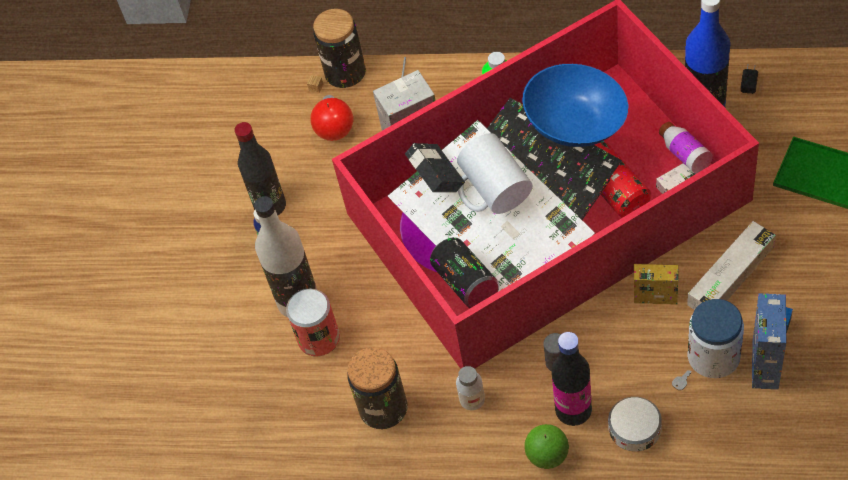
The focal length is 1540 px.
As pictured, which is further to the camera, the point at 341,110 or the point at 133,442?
the point at 341,110

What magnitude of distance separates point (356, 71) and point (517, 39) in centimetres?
106.0

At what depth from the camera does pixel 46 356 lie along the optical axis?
2690 mm

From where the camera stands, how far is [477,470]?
2478mm

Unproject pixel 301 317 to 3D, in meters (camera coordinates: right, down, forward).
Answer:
(-0.203, 0.128, 2.544)

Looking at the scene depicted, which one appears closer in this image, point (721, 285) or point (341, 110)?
point (721, 285)

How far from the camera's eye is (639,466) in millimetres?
2449

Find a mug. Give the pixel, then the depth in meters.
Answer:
(493, 175), 2.562 meters

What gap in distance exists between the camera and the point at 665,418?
2489 mm

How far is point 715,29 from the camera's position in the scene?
2609mm

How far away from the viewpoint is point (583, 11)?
3.912 meters

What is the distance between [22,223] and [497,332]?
0.943m

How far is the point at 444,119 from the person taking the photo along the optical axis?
2716 mm

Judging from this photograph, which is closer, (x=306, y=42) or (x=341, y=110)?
(x=341, y=110)

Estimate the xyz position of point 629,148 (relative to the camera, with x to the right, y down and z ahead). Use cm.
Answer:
(37.2, -16.6, 278.3)

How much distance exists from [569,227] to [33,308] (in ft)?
3.172

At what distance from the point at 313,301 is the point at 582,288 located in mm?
452

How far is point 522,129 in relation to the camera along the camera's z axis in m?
2.700
